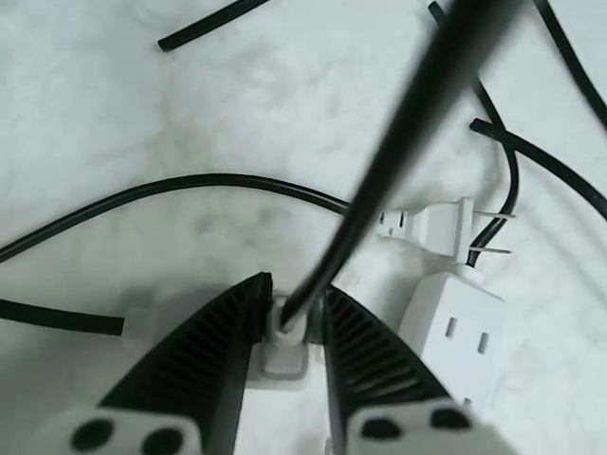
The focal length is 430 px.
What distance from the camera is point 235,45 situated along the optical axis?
0.169 m

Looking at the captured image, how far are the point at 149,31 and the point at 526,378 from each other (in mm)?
192

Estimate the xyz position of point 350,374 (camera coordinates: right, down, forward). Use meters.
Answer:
(0.011, 0.033, 0.093)

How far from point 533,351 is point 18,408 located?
17.6cm

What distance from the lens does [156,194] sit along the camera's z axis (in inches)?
5.92

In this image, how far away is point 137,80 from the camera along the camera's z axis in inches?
6.27

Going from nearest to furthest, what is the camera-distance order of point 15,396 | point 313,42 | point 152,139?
point 15,396 → point 152,139 → point 313,42

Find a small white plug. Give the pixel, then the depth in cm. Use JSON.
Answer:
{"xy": [282, 339], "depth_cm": 12.0}

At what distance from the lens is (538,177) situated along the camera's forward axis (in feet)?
0.586

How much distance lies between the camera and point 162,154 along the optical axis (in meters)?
0.154

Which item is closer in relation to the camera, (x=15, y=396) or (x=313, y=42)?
(x=15, y=396)

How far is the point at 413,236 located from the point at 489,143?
0.183ft

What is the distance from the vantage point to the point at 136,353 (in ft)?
0.454

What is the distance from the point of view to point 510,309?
16.4 cm

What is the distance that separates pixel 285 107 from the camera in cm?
16.7

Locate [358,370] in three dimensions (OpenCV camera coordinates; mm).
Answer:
(13, 32, 94)

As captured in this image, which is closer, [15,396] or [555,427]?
[15,396]

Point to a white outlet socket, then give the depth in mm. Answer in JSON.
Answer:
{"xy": [454, 327], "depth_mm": 143}

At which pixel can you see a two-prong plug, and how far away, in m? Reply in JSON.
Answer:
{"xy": [432, 227], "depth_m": 0.158}

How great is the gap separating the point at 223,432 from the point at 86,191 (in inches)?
3.84
